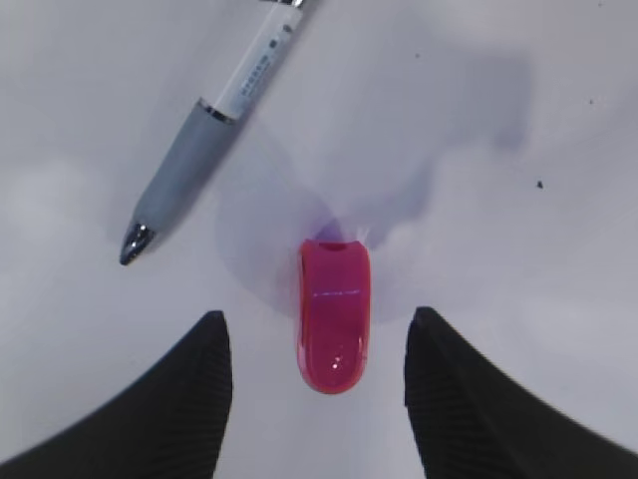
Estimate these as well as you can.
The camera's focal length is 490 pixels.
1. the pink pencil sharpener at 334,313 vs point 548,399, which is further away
point 548,399
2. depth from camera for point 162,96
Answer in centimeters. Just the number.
14.1
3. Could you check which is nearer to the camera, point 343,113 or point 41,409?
point 343,113
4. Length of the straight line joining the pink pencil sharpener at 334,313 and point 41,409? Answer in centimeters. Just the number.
11.9
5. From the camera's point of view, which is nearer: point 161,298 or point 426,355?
point 426,355
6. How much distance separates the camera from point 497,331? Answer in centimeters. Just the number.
17.3
